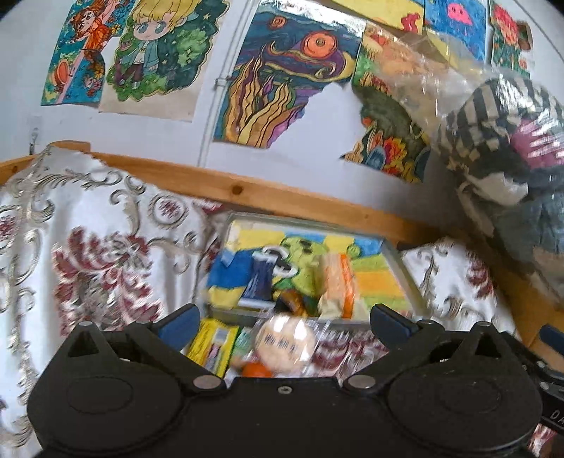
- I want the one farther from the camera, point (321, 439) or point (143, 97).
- Point (143, 97).
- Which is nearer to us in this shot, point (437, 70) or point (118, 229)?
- Point (118, 229).
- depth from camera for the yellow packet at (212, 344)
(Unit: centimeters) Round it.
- 30 cm.
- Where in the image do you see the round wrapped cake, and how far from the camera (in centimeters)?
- (286, 344), 30 cm
